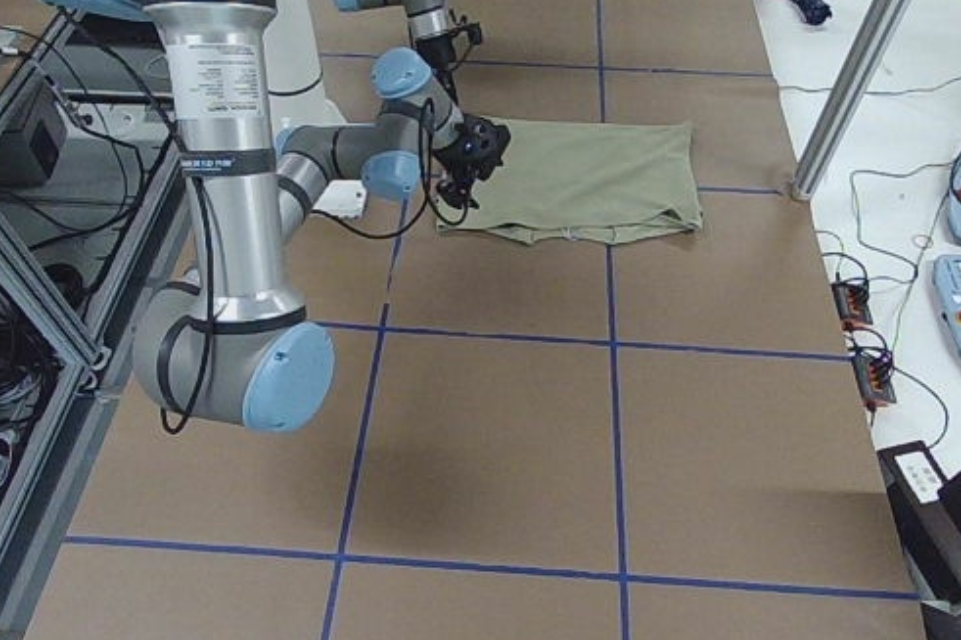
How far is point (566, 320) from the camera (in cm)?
126.3
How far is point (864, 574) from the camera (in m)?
1.003
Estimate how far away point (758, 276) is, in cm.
132.4
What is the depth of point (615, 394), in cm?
117.8
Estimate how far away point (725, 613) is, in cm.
97.7
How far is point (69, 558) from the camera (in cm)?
101.7
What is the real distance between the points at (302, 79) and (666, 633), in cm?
105.8
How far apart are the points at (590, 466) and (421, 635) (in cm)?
34.7
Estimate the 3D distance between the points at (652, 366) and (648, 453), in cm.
16.6
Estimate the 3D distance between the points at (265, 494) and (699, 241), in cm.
90.3
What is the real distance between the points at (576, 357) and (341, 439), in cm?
41.0
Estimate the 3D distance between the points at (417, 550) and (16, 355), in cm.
159.2
